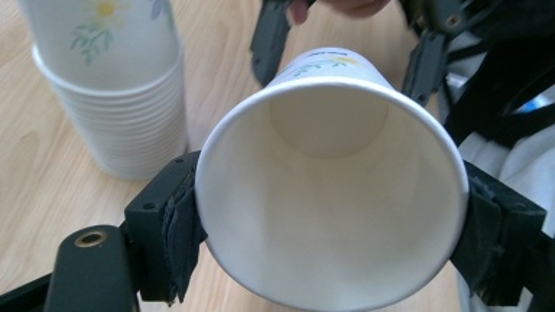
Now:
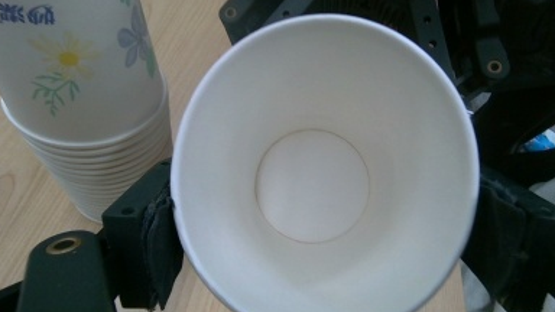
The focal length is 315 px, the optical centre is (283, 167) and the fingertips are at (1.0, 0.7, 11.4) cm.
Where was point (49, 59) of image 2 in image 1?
[89, 9]
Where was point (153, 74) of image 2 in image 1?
[172, 26]
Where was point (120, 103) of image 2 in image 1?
[146, 53]
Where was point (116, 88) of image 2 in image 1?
[143, 39]
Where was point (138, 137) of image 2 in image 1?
[159, 88]
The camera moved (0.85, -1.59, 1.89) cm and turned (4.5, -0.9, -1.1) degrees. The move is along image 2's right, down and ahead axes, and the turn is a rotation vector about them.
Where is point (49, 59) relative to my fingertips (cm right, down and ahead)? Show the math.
Match in image 1: (89, 9)
Lens distortion: small
Without the rotation = (89, 9) rotated by (-4.5, 0.9, 1.1) degrees = (105, 37)
Disparity in x = 105 − 49 = 56 px
Pixels from centre = 105 − 283 = -178 px
Depth = (focal length × move right − pixels from centre × move ahead) / disparity = (315 × 0.85 − (-178) × 1.89) / 56 = (267.75 − (-336.42)) / 56 = 604.17 / 56 = 10.8 cm
Right of the camera = (x − centre x) × depth / focal length = (49 − 283) × 10.8 / 315 = -8.0 cm
Down from the camera = (y − centre y) × depth / focal length = (59 − 167) × 10.8 / 315 = -3.7 cm
From the fingertips = (right, down, depth) − fingertips = (-8.0, -3.7, 10.8) − (1.0, 0.7, 11.4) = (-9.0, -4.4, -0.6) cm
Between the fingers? no
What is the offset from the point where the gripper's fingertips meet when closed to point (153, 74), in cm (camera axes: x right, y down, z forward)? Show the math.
Match in image 1: (172, 26)
Lens distortion: small
Without the rotation = (172, 26) rotated by (-4.5, 0.9, 1.1) degrees = (183, 53)
Disparity in x = 183 − 153 = 30 px
Pixels from centre = 183 − 283 = -100 px
Depth = (focal length × move right − pixels from centre × move ahead) / disparity = (315 × 0.85 − (-100) × 1.89) / 30 = (267.75 − (-189)) / 30 = 456.75 / 30 = 15.2 cm
Right of the camera = (x − centre x) × depth / focal length = (153 − 283) × 15.2 / 315 = -6.3 cm
Down from the camera = (y − centre y) × depth / focal length = (74 − 167) × 15.2 / 315 = -4.5 cm
From the fingertips = (right, down, depth) − fingertips = (-6.3, -4.5, 15.2) − (1.0, 0.7, 11.4) = (-7.3, -5.2, 3.8) cm
Between the fingers? no
